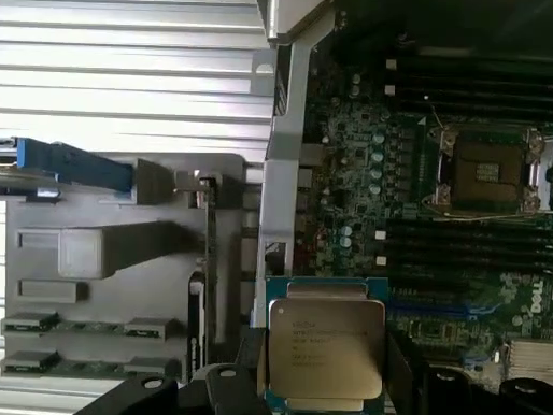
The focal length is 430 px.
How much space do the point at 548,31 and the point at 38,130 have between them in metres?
0.427

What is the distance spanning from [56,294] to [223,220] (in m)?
0.162

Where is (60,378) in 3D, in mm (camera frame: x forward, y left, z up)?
(390, 200, -159)

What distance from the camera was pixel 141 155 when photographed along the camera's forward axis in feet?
1.268

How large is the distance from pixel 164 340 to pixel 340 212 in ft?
0.605

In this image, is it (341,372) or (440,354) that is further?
(440,354)

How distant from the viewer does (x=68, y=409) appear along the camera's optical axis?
389 millimetres

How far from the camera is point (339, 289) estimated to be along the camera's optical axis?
0.141 metres

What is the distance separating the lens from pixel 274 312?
13.8 centimetres

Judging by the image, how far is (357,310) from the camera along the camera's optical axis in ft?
0.449

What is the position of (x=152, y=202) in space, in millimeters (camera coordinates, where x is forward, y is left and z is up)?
(371, 107, 4)

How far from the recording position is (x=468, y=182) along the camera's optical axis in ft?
1.135

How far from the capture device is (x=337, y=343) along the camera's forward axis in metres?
0.136

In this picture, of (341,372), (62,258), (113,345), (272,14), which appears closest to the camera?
(341,372)

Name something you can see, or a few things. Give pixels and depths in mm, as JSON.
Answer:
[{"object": "cpu", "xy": [326, 352], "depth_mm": 136}]

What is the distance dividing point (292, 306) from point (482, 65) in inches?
11.97

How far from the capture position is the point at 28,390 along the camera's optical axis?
1.294 feet

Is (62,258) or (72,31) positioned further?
(72,31)
